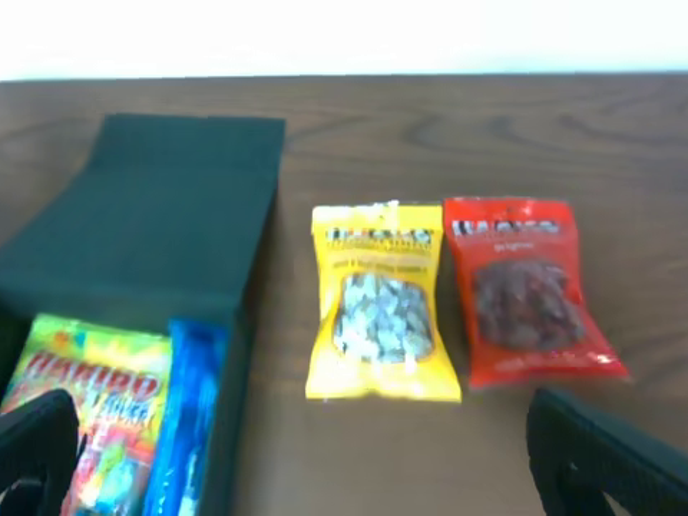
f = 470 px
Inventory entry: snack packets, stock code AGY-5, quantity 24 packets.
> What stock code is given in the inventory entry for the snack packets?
The stock code for the snack packets is AGY-5.
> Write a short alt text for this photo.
Snack packets beside and inside an open box
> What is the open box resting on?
The open box is resting on a brown wooden surface.
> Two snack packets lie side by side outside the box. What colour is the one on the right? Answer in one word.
Red
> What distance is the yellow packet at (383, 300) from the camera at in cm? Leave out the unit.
37.2
